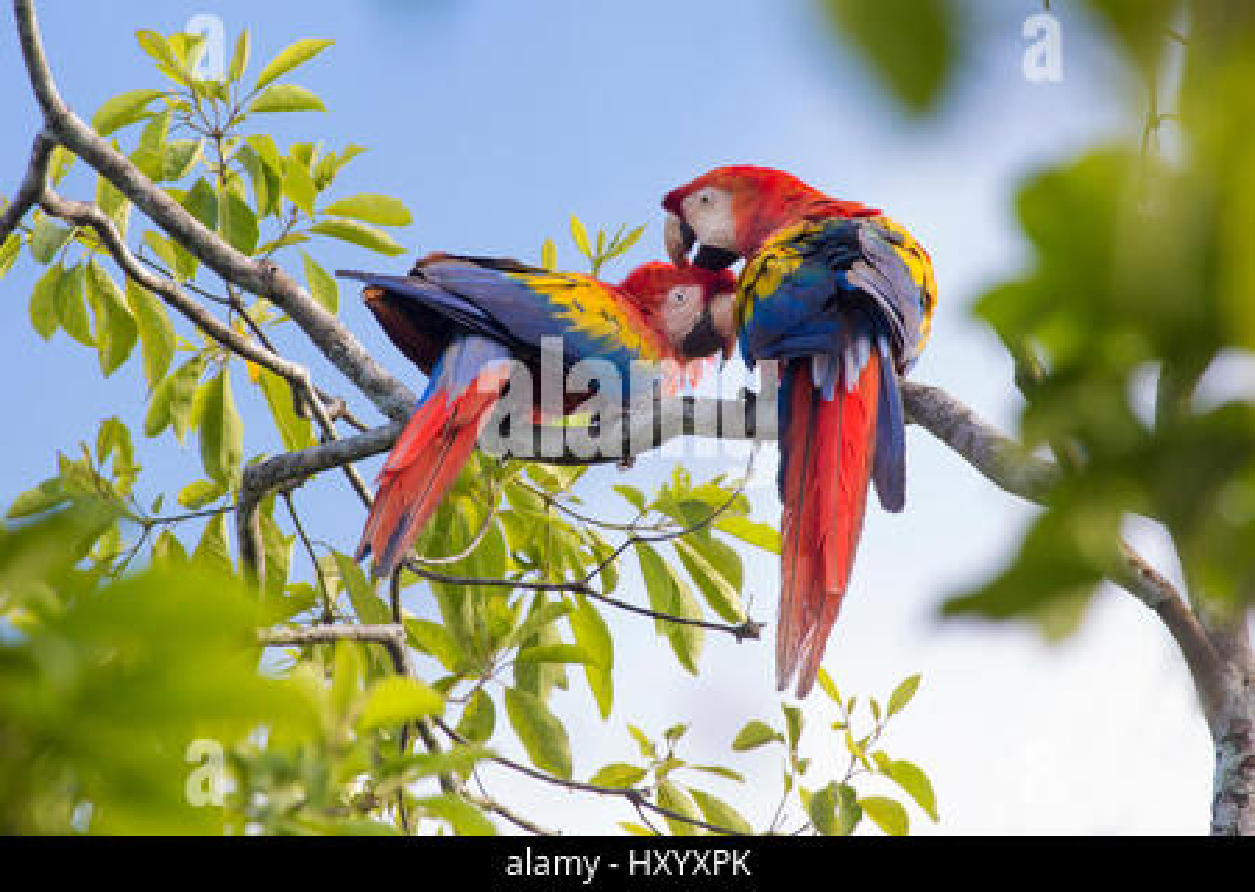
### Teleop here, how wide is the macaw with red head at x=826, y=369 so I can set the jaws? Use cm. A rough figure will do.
23 cm

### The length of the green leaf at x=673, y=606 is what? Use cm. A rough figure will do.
19 cm

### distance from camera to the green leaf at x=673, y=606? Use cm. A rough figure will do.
257 cm

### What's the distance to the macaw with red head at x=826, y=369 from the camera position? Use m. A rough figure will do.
2.34 m

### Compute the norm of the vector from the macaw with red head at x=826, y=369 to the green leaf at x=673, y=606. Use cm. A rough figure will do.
44 cm

